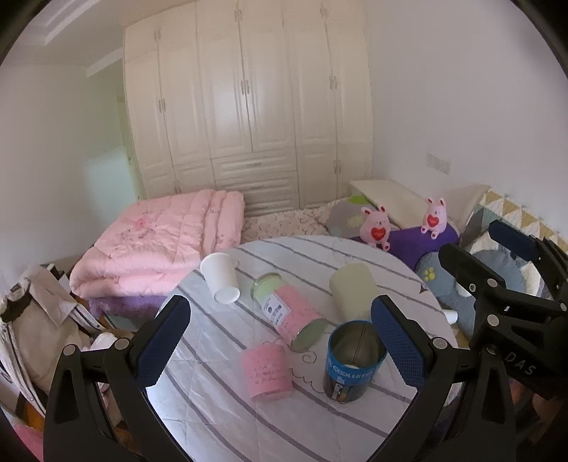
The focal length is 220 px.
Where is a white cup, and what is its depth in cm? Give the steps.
Position in the image: (217, 267)
Endpoints: (211, 253), (233, 302)
Size in pixels = sqrt((233 - 211)**2 + (302 - 253)**2) = 54 px
True size ~ 10.4 cm
Distance from the camera = focal length * true size / size in pixels = 220 * 10.4 / 54 = 42.4 cm
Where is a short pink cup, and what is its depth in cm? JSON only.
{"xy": [265, 364], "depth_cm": 23.3}
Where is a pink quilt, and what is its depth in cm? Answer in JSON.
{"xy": [158, 239], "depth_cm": 98.0}
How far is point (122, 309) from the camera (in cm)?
89.0
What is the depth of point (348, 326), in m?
0.22
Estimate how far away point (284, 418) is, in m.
0.20
